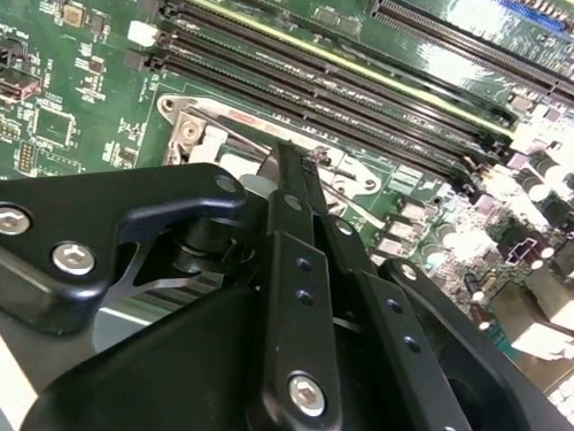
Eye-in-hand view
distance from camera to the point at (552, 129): 19cm
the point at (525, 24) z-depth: 17cm
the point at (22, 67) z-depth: 18cm
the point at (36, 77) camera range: 18cm
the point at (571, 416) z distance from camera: 21cm
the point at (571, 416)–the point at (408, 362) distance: 18cm
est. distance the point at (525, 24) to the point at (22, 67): 20cm
